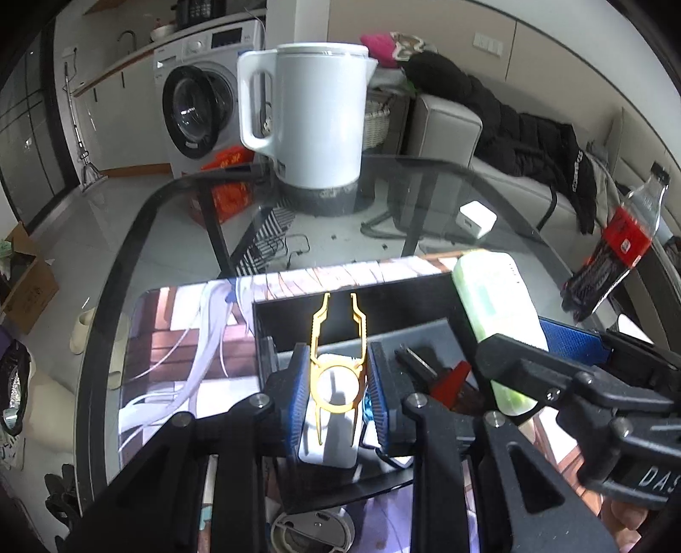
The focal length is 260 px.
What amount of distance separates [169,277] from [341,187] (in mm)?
279

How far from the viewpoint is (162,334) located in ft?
0.661

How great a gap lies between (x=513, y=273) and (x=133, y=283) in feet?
1.207

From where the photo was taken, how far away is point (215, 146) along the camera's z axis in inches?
38.65

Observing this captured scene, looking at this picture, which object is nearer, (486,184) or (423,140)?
(486,184)

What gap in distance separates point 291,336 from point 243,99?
0.335 metres

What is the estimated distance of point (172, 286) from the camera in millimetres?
244

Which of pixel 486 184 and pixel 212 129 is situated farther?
pixel 212 129

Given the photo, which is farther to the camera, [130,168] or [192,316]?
[130,168]

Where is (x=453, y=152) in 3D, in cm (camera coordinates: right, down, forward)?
(36.9, -42.1, 70.9)

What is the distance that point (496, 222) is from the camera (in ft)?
1.219

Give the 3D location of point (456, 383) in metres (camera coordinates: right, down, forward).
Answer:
(0.080, 0.069, 0.158)

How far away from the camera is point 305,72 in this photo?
0.250 metres

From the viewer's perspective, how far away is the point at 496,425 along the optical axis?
0.202 ft

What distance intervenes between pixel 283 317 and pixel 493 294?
0.411 ft

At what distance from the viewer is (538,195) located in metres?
0.733

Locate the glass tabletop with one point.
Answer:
[170, 205]

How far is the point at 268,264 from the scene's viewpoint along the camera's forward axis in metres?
0.274
